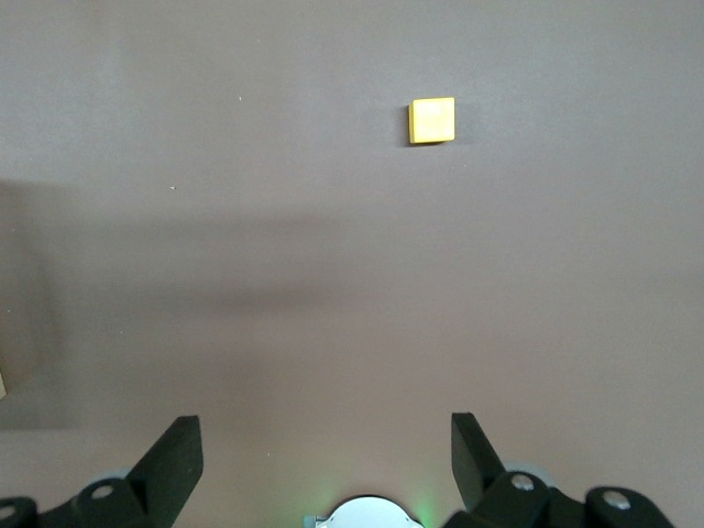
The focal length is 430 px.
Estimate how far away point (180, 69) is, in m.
0.553
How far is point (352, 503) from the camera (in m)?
0.697
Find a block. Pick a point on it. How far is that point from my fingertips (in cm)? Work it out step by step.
Where the fingertips would meet: at (326, 420), depth: about 16.4 cm
Block: at (431, 116), depth: about 52.4 cm
Forward = object depth - fingertip depth = 52.4 - 16.4 = 36.0 cm
Right of the fingertips: about 10.6 cm
Down from the fingertips: about -24.5 cm
Total distance = sqrt(forward^2 + right^2 + down^2) = sqrt(36.0^2 + 10.6^2 + (-24.5)^2) = 44.8 cm
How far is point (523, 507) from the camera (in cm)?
9.5
